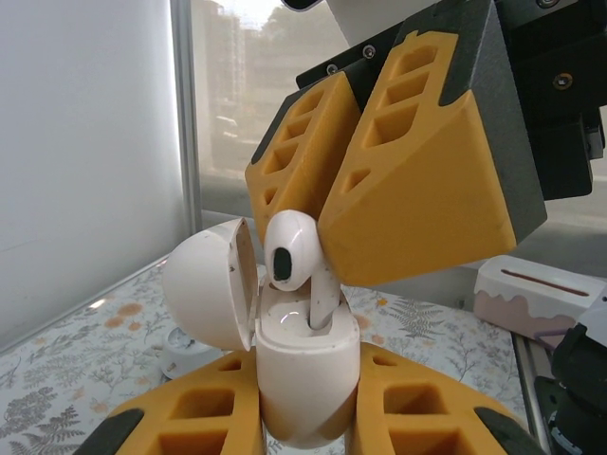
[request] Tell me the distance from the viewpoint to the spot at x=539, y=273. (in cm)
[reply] ~65.8 centimetres
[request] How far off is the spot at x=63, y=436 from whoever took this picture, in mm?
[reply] ~423 millimetres
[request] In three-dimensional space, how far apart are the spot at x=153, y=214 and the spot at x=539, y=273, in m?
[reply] ~0.802 metres
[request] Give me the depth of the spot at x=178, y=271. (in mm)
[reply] ~70 millimetres
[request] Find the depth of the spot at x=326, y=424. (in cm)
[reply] ~6.6 centimetres
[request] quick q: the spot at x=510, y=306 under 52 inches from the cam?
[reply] yes
